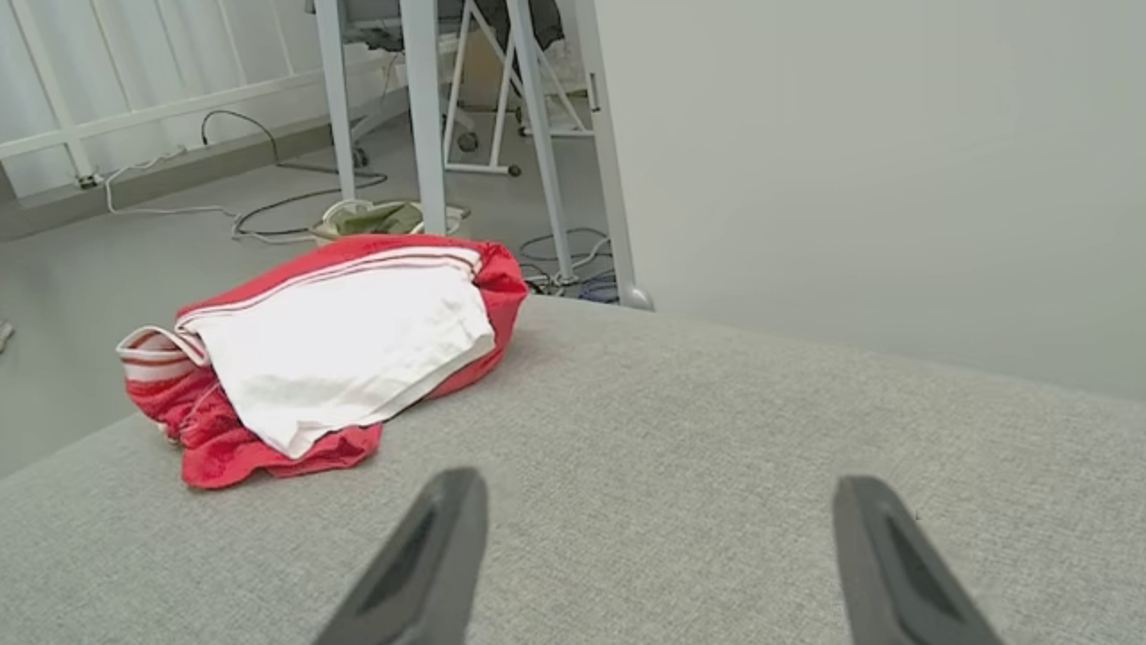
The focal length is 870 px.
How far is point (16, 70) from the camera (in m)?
2.459
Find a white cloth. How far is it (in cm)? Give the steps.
Location: (332, 351)
Opposite edges: (224, 391), (484, 308)
Size in pixels = sqrt((484 - 224)^2 + (391 - 308)^2) = 273 px
True size: about 13.2 cm
Distance from the camera = focal length * true size / size in pixels = 870 * 13.2 / 273 = 42.1 cm
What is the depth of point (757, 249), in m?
0.766
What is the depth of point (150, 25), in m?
2.662
